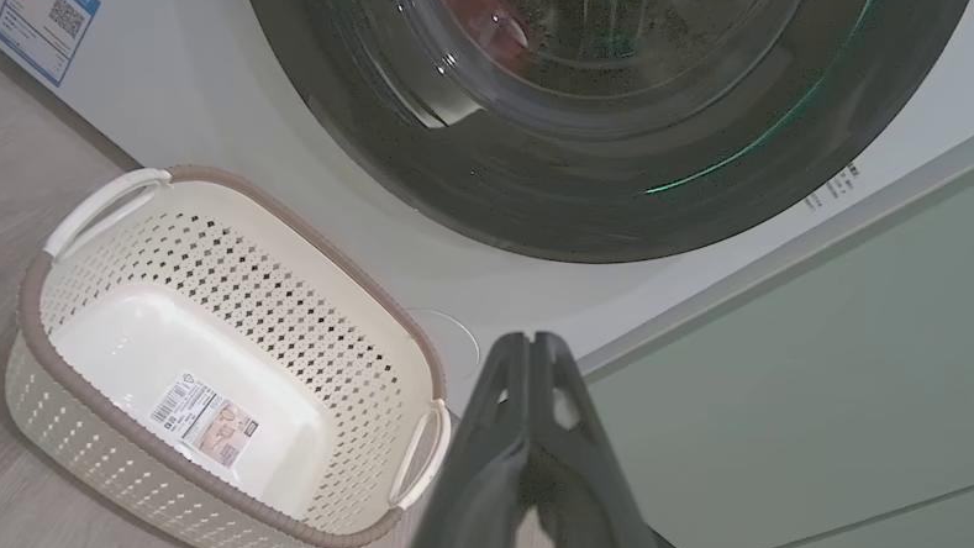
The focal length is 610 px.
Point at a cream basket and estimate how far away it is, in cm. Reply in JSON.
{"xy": [222, 370], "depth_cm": 56.6}
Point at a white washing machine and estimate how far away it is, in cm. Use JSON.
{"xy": [584, 70], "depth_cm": 48.2}
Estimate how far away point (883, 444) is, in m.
0.681
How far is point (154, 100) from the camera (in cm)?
53.8
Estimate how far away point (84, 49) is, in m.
0.519
